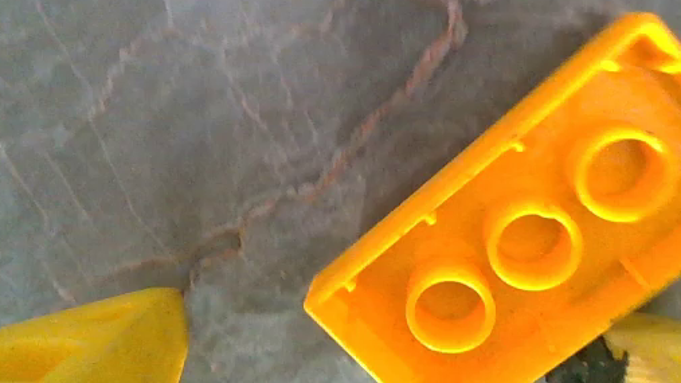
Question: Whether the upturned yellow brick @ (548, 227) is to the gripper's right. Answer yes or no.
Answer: Yes

